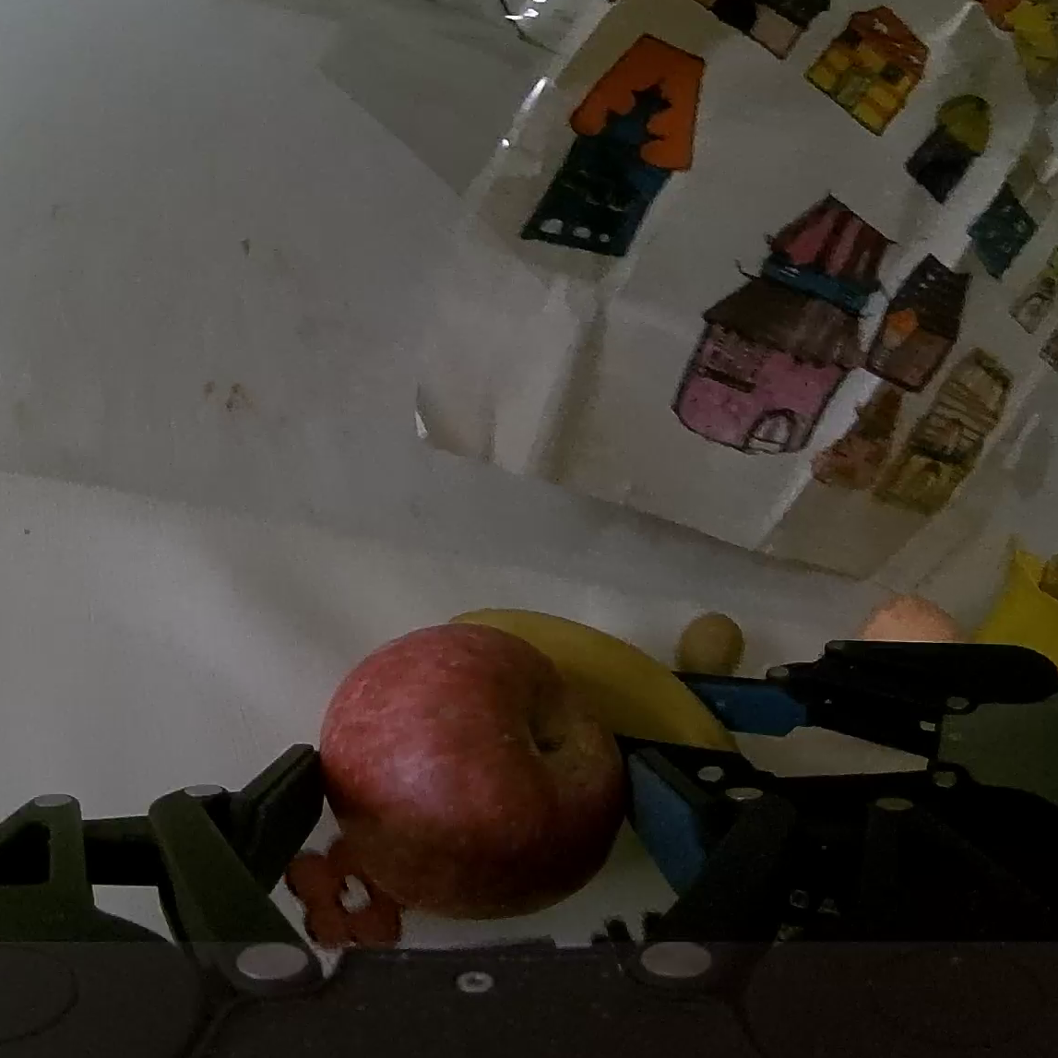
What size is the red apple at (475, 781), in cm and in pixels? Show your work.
Actual span ≈ 6.4 cm
Edge pixels: (403, 636), (539, 908)
Span in the image = √((539 − 403)² + (908 − 636)²) = 304 px
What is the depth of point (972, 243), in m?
0.212
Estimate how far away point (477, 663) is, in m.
0.141
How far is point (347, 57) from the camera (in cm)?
14.5
